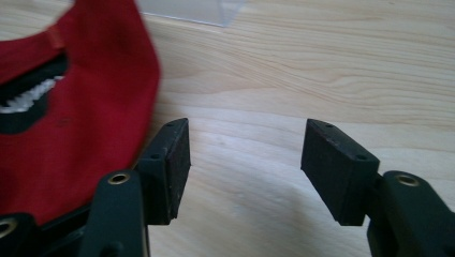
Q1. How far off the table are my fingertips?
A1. ~1.3 in

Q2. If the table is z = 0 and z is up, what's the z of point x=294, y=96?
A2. ~0.0 in

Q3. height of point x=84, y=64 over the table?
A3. ~0.7 in

